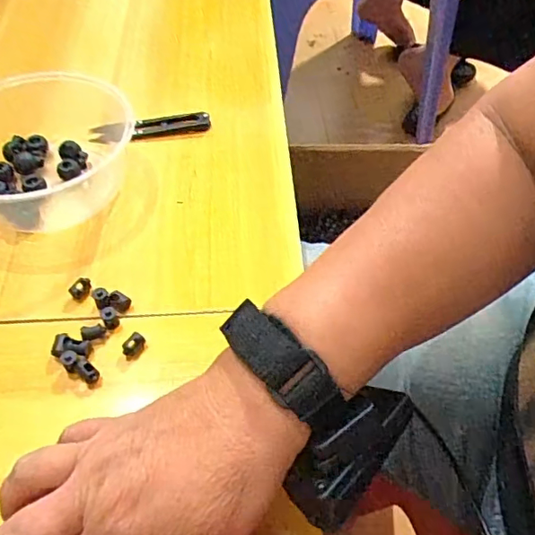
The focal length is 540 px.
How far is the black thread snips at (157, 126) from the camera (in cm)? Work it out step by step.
Edge pixels: (89, 135), (211, 121)
Actual span ~ 10.6 cm
Span in the image = sqrt((211 - 89)**2 + (135 - 121)**2) = 123 px
Depth = focal length * actual span / span in the image = 540 * 10.6 / 123 = 46.5 cm
